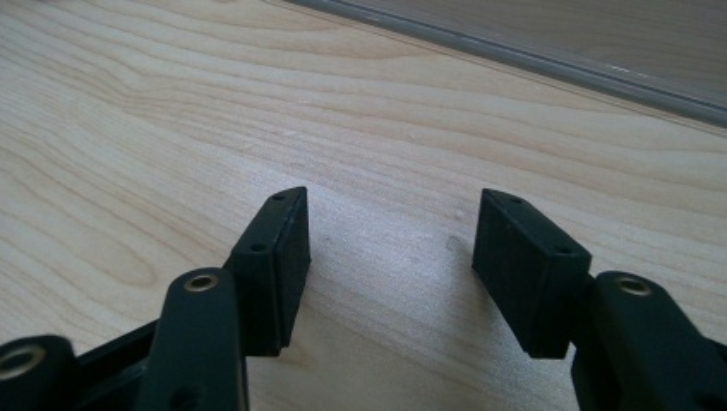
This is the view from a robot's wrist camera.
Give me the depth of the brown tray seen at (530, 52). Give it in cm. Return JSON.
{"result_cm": 15.6}
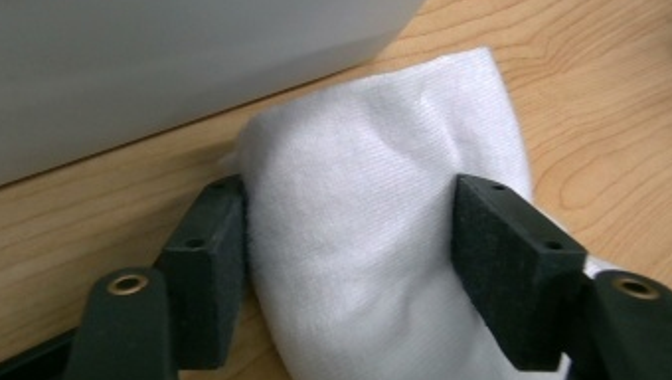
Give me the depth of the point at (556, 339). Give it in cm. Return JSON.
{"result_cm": 7.7}
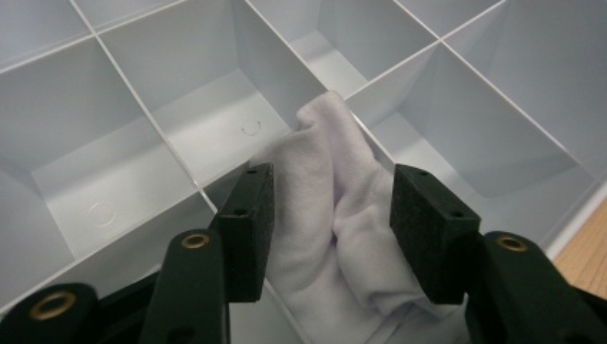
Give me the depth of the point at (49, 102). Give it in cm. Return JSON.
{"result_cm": 19.2}
